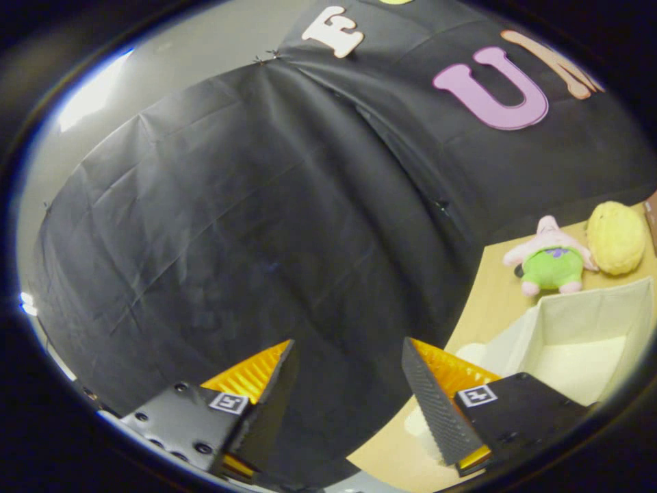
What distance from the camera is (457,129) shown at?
539mm

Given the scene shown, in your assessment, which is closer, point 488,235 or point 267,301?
point 267,301

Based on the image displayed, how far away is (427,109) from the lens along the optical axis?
1.836ft

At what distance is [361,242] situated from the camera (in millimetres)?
664

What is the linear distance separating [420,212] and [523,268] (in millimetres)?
433

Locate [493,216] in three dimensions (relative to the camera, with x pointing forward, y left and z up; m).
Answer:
(0.618, -0.562, 0.126)

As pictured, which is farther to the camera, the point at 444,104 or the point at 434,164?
the point at 434,164

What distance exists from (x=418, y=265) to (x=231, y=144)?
0.767 metres

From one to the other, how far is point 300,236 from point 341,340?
1.174ft

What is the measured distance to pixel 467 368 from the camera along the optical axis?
8.2 cm

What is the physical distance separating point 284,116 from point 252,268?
0.595m

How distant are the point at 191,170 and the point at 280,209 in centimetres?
30.9

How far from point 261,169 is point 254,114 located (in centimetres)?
27.5

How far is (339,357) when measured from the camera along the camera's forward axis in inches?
22.88

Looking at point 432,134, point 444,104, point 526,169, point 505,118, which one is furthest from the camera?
point 432,134

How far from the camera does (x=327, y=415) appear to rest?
0.512 m

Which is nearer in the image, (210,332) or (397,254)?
(210,332)

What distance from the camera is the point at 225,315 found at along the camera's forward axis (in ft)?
1.640

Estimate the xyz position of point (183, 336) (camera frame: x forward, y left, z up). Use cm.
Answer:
(44.7, 38.3, -25.7)

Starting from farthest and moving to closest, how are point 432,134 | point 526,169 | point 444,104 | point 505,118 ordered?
1. point 432,134
2. point 444,104
3. point 526,169
4. point 505,118

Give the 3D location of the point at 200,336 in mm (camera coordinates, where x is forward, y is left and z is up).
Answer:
(464, 334, -256)

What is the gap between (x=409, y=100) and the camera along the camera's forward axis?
0.577 metres

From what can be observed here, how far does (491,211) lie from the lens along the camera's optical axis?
2.021 ft
